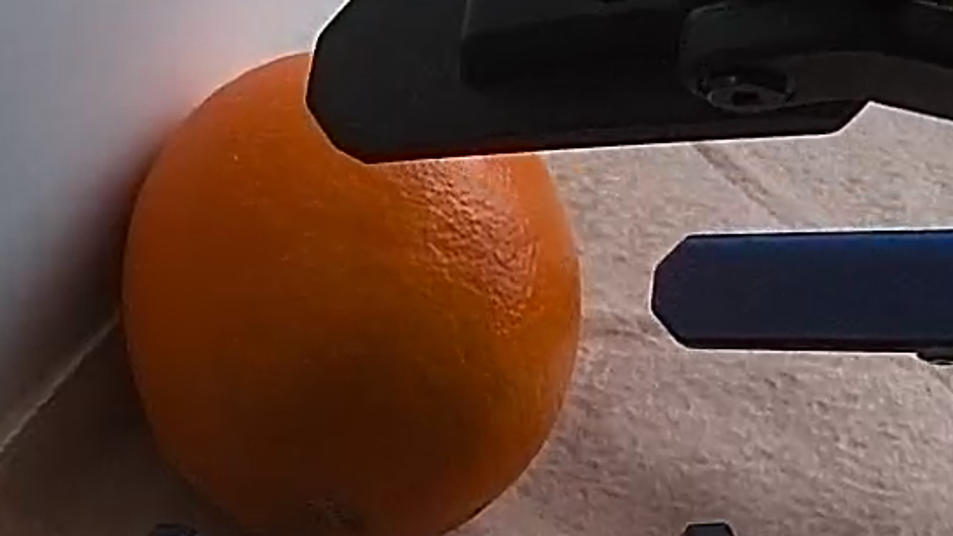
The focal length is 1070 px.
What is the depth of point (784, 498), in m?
0.171
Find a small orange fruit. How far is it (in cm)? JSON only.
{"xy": [351, 344], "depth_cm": 12.3}
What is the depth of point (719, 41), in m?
0.080
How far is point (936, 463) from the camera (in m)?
0.183
